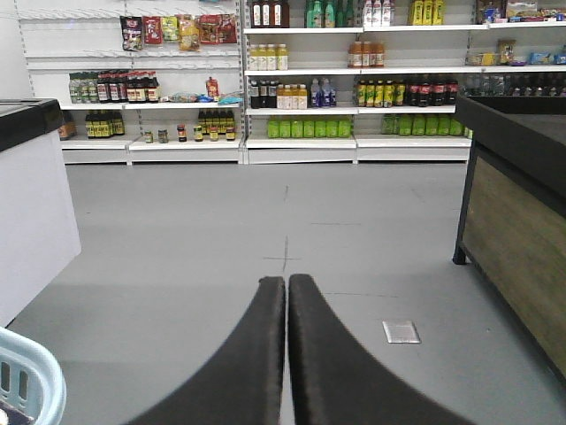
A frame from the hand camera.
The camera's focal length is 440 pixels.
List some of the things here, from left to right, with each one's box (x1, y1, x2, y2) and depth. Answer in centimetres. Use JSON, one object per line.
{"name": "light blue plastic basket", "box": [0, 327, 66, 425], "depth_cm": 35.6}
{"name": "snack bag", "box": [120, 16, 142, 51], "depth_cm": 352.0}
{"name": "snack bag", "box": [142, 16, 163, 44], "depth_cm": 353.9}
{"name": "snack bag", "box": [161, 16, 179, 42], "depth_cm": 354.6}
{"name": "snack bag", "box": [179, 15, 200, 51], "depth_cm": 355.6}
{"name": "white store shelf", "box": [245, 67, 360, 76], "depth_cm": 337.0}
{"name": "white store shelf", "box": [246, 106, 358, 116], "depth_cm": 346.2}
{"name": "green bottle", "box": [279, 119, 291, 138], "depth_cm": 360.4}
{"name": "green bottle", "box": [335, 0, 345, 27], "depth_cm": 339.8}
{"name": "white store shelf", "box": [358, 105, 455, 114], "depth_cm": 342.3}
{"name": "green bottle", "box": [399, 114, 413, 136], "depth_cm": 359.4}
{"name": "green bottle", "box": [412, 114, 425, 136], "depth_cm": 361.6}
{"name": "green bottle", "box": [425, 114, 439, 136], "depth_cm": 357.6}
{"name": "black and wooden counter", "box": [453, 97, 566, 377], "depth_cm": 150.6}

